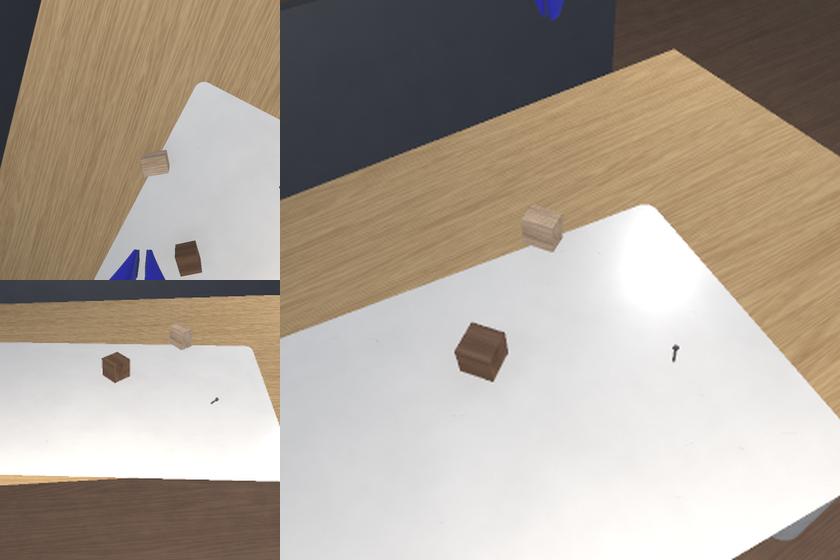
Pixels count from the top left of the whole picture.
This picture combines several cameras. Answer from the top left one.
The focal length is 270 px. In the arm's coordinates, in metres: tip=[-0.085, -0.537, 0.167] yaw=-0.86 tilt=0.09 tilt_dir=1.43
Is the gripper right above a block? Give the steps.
Block: at (154, 163)
Going straight down, the gripper lands at: (164, 161)
Error right in the picture ≈ -0.013 m
Error up in the picture ≈ -0.003 m
Picture right, in the arm's axes = (cos(yaw), sin(yaw)) = (cos(-0.86), sin(-0.86)) = (0.652, -0.758)
Picture up, in the arm's axes = (-sin(yaw), cos(yaw)) = (0.758, 0.652)
Move = error right × picture right + error up × picture up = -0.013 × (0.652, -0.758) + (-0.003) × (0.758, 0.652) = (-0.011, 0.008) m
Goal = tip + move = (-0.085, -0.537) + (-0.011, 0.008) = (-0.096, -0.529) m
Length of the move = √((-0.011)² + 0.008²) = 0.014 m
Lined up (within 0.02 m)? 0.014 < 0.02, so yes
